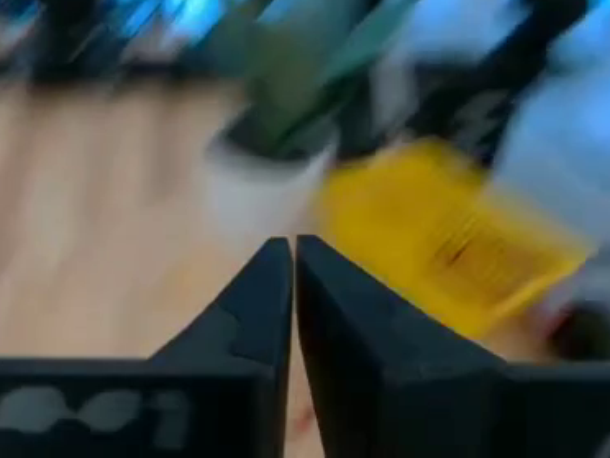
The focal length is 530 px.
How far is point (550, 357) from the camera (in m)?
0.35
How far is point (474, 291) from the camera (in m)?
0.40
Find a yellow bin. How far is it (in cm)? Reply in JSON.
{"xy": [468, 253], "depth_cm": 41.5}
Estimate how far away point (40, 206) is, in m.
0.46
